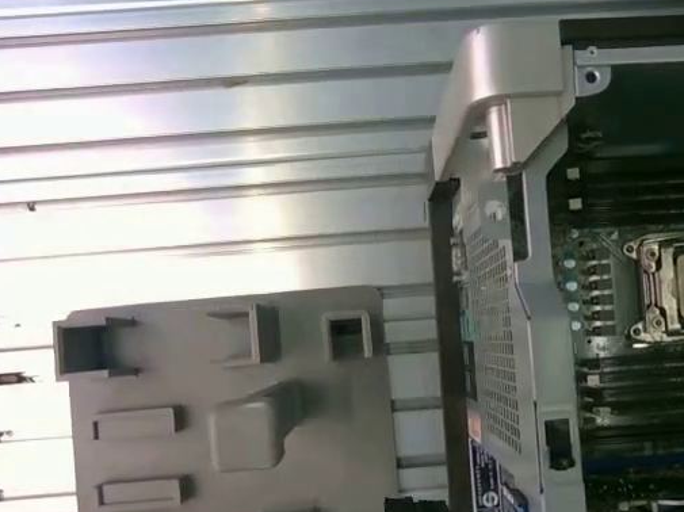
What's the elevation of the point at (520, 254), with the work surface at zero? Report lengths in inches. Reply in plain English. Measured up from the work surface, the point at (520, 254) is at 5.6 inches.
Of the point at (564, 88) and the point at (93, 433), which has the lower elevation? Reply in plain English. Of the point at (564, 88) and the point at (93, 433), the point at (93, 433) is lower.
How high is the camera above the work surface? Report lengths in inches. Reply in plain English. The lens's height over the work surface is 14.4 inches.
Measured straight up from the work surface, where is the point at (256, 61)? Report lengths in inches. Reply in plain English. Relative to the work surface, the height of the point at (256, 61) is 0.0 inches.
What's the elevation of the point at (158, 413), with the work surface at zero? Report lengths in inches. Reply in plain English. Measured up from the work surface, the point at (158, 413) is at 0.6 inches.
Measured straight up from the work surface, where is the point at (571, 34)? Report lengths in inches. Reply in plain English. Relative to the work surface, the height of the point at (571, 34) is 6.2 inches.
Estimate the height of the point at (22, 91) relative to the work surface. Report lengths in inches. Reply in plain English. Measured up from the work surface, the point at (22, 91) is at 0.0 inches.
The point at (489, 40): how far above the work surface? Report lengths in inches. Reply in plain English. Measured up from the work surface, the point at (489, 40) is at 6.2 inches.
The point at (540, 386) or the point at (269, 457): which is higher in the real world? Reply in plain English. The one that's higher is the point at (540, 386).
